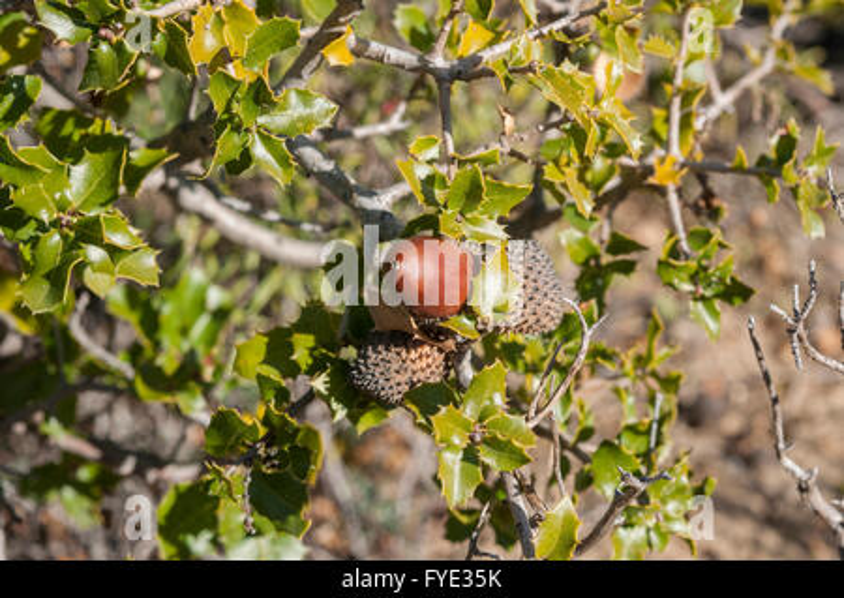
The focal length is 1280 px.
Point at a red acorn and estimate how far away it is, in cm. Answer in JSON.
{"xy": [432, 276], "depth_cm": 24.8}
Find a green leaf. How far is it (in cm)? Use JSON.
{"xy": [299, 113], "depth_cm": 24.7}
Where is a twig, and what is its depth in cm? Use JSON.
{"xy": [678, 135], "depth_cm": 32.0}
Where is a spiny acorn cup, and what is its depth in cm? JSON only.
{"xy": [396, 364], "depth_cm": 26.0}
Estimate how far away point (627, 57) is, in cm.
27.6
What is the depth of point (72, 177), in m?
0.254
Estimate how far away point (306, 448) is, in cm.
27.8
